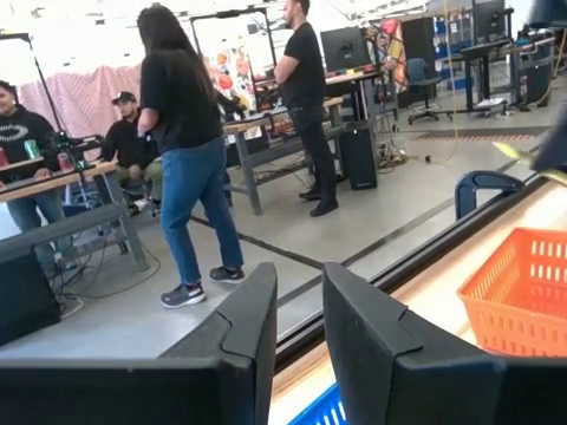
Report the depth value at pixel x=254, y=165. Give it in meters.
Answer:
Approximately 3.380 m.
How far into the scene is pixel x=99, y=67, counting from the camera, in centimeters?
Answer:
It's roughly 355.9 cm from the lens.
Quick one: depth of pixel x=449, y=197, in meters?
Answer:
Somewhere near 2.914 m.
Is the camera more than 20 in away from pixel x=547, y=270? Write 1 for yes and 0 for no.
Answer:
0
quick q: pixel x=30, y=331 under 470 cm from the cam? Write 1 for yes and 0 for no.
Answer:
1
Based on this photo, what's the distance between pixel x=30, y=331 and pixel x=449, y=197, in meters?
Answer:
They're about 2.999 m apart.
